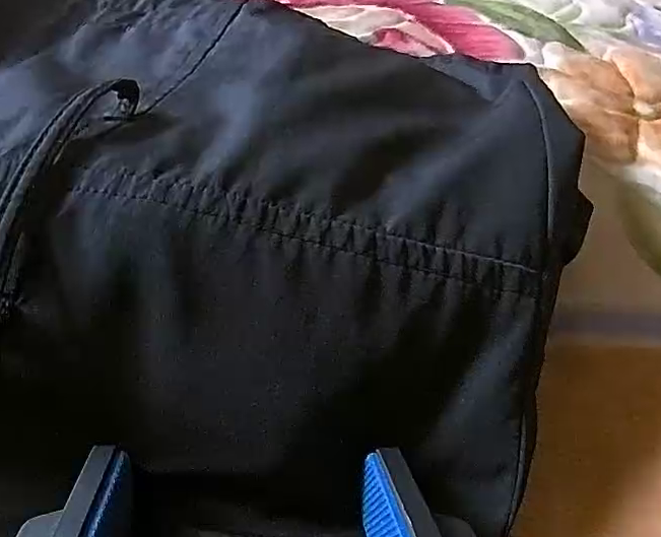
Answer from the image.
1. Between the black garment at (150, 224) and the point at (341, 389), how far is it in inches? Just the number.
2
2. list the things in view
A black garment with a cord, a floral-patterned fabric, a brown surface, and two gripper jaws with blue pads.
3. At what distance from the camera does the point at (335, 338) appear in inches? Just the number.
5
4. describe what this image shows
A black garment with a gathered, stitched seam and a drawstring fills most of the view, with floral fabric behind it and the blue-padded gripper jaws at the bottom edge.
